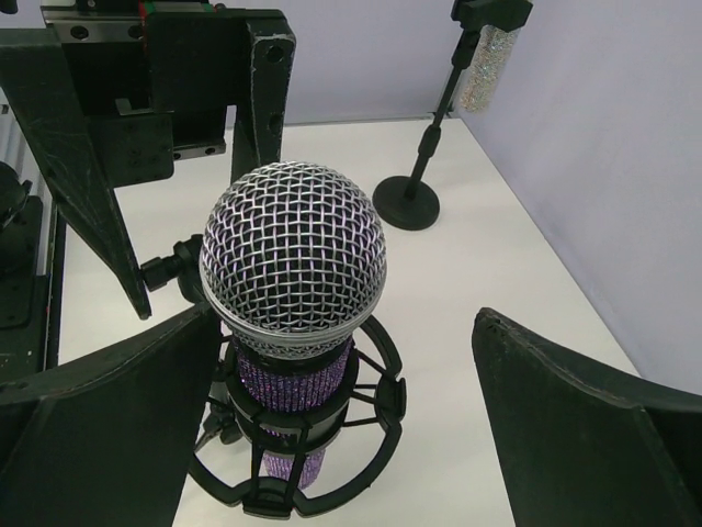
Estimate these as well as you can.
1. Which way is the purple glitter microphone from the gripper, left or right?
left
